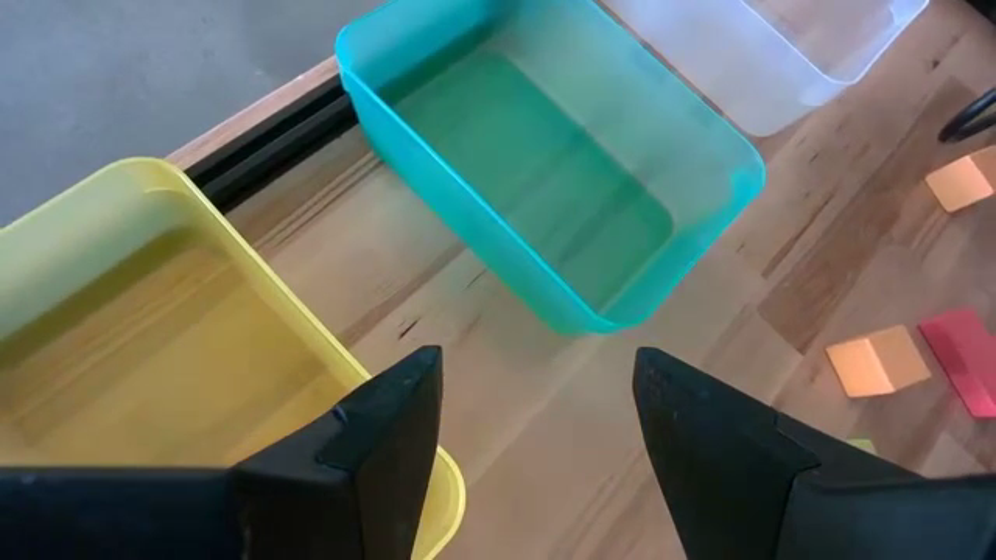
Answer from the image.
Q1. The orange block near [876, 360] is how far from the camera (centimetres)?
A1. 26.6 cm

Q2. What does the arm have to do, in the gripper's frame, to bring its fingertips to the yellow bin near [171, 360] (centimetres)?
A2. 16.2 cm left; 5.5 cm down; 10.7 cm forward

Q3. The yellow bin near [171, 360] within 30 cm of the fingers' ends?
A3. yes

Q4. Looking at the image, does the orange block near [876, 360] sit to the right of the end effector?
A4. yes

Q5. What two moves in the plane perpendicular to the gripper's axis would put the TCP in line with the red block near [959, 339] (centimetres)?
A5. 26.4 cm right; 7.8 cm down

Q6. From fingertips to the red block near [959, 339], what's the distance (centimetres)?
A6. 32.5 cm

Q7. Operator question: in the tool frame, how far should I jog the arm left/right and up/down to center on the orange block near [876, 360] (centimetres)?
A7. 19.0 cm right; 7.3 cm down

